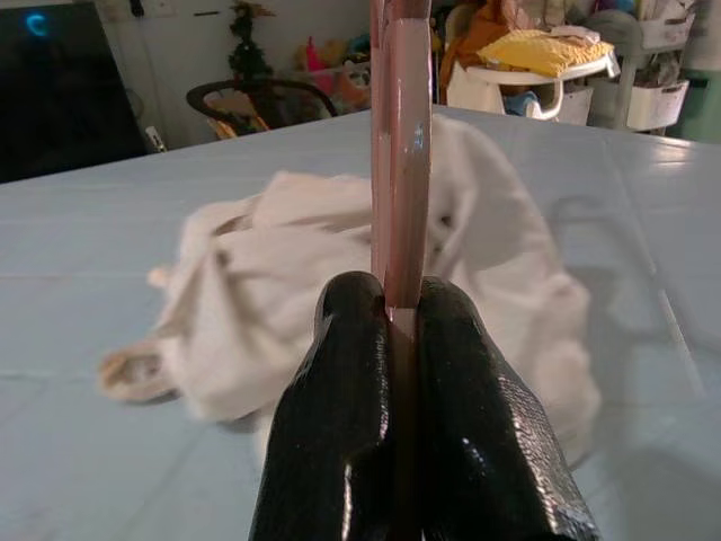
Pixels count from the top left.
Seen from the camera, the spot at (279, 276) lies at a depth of 213 millimetres.
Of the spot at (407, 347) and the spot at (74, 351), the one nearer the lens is the spot at (407, 347).
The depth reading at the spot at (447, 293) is 82 millimetres.
